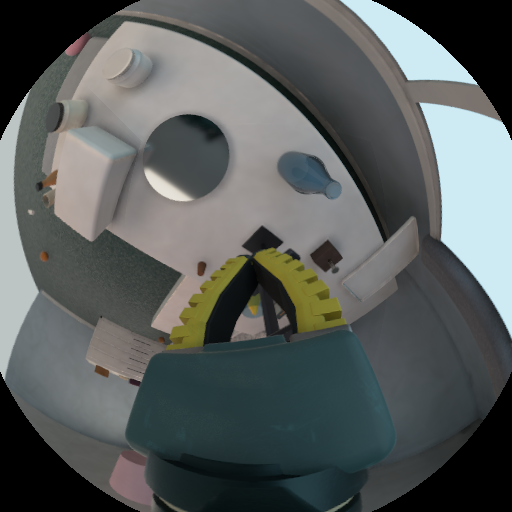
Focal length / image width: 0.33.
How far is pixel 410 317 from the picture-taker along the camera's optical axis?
1.373 metres

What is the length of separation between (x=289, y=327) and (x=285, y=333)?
0.56 inches

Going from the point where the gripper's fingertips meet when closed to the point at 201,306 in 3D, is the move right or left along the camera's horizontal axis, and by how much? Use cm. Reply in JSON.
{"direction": "left", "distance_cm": 3.0}

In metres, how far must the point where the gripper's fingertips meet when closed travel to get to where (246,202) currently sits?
0.407

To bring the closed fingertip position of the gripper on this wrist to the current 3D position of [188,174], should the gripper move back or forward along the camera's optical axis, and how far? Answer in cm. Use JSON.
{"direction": "forward", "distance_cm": 27.5}

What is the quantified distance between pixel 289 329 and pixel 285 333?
1.1 centimetres

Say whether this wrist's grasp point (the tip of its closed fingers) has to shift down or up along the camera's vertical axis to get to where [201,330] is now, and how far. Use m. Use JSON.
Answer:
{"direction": "down", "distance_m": 0.026}

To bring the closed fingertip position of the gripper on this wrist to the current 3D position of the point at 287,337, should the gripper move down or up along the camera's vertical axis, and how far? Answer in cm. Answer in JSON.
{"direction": "down", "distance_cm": 13.7}

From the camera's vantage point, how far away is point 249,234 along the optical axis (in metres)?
0.580

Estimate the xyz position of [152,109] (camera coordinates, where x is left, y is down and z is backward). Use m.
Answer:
(0.285, -0.404, -0.277)

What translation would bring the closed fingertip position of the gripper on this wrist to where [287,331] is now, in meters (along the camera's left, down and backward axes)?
(-0.060, 0.131, -0.153)

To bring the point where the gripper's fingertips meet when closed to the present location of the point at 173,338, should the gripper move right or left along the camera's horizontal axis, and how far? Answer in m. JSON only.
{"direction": "left", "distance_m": 0.041}

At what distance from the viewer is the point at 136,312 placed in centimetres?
210.3

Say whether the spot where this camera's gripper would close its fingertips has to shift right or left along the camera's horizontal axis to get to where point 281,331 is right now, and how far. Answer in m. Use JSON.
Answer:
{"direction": "right", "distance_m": 0.050}

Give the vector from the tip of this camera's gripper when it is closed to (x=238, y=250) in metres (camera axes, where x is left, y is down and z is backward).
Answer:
(0.063, -0.031, -0.478)

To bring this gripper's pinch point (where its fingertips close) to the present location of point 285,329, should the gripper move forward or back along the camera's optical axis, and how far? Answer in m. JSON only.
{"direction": "forward", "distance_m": 0.159}

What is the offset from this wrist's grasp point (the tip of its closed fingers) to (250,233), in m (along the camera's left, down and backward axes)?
(0.018, -0.088, -0.438)

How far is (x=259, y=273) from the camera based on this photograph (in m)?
0.124

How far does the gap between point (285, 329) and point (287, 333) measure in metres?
0.016

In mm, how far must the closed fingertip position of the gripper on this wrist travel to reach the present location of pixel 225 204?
410
